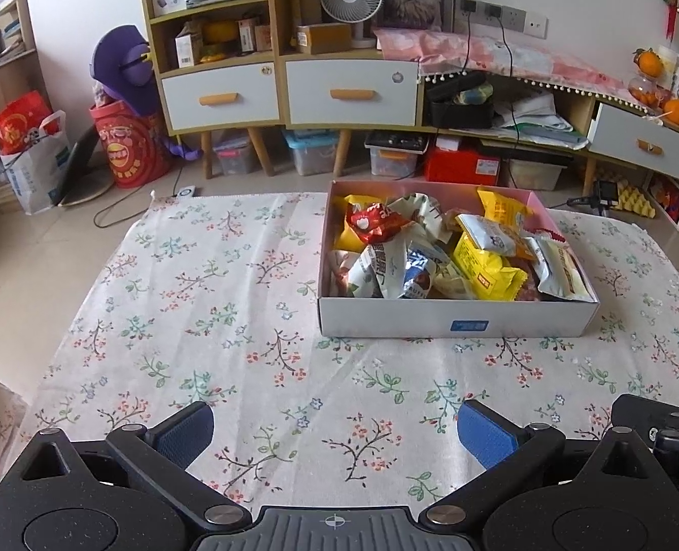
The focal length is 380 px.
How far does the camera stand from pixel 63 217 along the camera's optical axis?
46.36 inches

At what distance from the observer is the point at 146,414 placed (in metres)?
0.27

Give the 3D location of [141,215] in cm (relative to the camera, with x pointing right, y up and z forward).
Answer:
(-63.9, 20.9, 110.3)

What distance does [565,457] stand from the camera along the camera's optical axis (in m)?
0.08

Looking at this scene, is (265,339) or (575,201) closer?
(265,339)

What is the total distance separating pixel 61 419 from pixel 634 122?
4.750ft

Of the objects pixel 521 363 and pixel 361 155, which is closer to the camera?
pixel 521 363

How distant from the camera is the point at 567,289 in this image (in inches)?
11.48

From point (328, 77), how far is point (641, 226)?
1154 mm

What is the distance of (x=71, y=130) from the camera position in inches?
50.62

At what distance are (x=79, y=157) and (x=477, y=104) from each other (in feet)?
4.54

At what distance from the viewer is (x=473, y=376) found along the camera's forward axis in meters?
0.28

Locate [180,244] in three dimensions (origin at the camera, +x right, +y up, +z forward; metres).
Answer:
(-0.193, 0.041, 0.434)

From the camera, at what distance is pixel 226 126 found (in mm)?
1074

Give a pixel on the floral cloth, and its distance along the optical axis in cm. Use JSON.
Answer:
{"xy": [214, 296], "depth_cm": 36.6}

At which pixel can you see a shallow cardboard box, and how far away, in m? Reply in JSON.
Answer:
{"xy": [457, 317], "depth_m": 0.294}

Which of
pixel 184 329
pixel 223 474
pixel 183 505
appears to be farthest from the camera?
pixel 184 329

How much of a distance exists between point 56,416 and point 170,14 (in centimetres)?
107.8

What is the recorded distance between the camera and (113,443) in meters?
0.08
